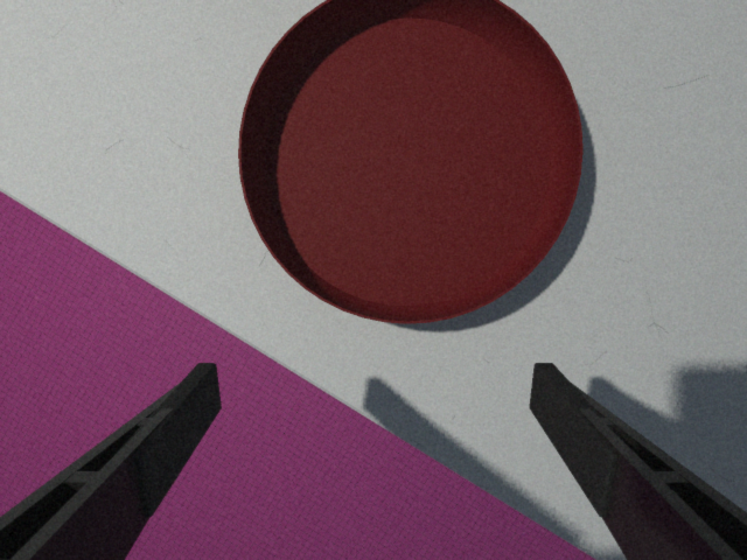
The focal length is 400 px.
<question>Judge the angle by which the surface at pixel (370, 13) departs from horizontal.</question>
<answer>approximately 65°</answer>
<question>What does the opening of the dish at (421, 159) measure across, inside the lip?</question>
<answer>approximately 13 cm</answer>
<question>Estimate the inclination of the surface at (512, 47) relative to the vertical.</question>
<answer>approximately 24°</answer>
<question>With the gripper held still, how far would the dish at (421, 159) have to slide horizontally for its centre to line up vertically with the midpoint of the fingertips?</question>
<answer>approximately 8 cm</answer>
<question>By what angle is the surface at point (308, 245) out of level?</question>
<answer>approximately 0°</answer>
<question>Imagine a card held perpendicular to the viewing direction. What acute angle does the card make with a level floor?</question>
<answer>approximately 3°</answer>
